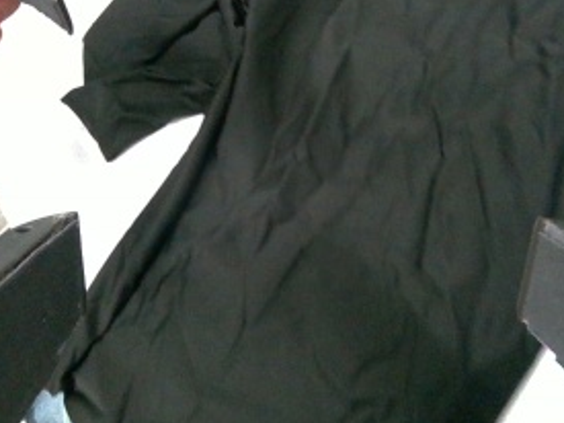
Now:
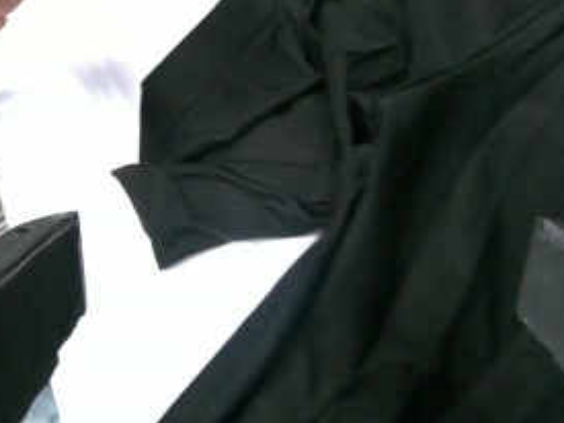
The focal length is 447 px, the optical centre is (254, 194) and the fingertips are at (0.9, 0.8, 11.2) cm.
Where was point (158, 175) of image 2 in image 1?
[98, 88]
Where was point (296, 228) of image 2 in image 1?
[205, 103]
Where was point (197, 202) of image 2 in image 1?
[129, 99]
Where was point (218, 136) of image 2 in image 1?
[144, 56]
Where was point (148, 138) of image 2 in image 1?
[91, 70]
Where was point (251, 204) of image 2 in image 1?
[170, 91]
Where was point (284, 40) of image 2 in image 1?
out of view
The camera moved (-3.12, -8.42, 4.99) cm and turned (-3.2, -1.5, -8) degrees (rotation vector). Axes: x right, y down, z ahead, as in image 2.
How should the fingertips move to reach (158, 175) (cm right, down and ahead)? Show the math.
Match in image 1: (98, 88)
Lens distortion: small
Corrected for the turn = (98, 88) rotated by (3.2, 1.5, 8) degrees = (127, 42)
Parallax in y = 42 - 175 = -133 px
Pixels from centre = 42 - 194 = -152 px
Depth = (focal length * move down - pixels from centre * move ahead) / parallax = (447 * (-8.42) - (-152) * 4.99) / (-133) = (-3763.74 - (-758.48)) / (-133) = -3005.26 / (-133) = 22.6 cm
Right of the camera = (x - centre x) * depth / focal length = (158 - 254) * 22.6 / 447 = -4.9 cm
Down from the camera = (y - centre y) * depth / focal length = (175 - 194) * 22.6 / 447 = -1.0 cm
From the fingertips = (right, down, depth) - fingertips = (-4.9, -1.0, 22.6) - (0.9, 0.8, 11.2) = (-5.8, -1.8, 11.4) cm
Between the fingers? no
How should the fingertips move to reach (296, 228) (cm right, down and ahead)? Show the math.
Match in image 1: (205, 103)
Lens distortion: small
Corrected for the turn = (205, 103) rotated by (3.2, 1.5, 8) degrees = (231, 72)
Parallax in y = 72 - 228 = -156 px
Pixels from centre = 72 - 194 = -122 px
Depth = (focal length * move down - pixels from centre * move ahead) / parallax = (447 * (-8.42) - (-122) * 4.99) / (-156) = (-3763.74 - (-608.78)) / (-156) = -3154.96 / (-156) = 20.2 cm
Right of the camera = (x - centre x) * depth / focal length = (296 - 254) * 20.2 / 447 = 1.9 cm
Down from the camera = (y - centre y) * depth / focal length = (228 - 194) * 20.2 / 447 = 1.5 cm
From the fingertips = (right, down, depth) - fingertips = (1.9, 1.5, 20.2) - (0.9, 0.8, 11.2) = (1.0, 0.7, 9.0) cm
Between the fingers? no
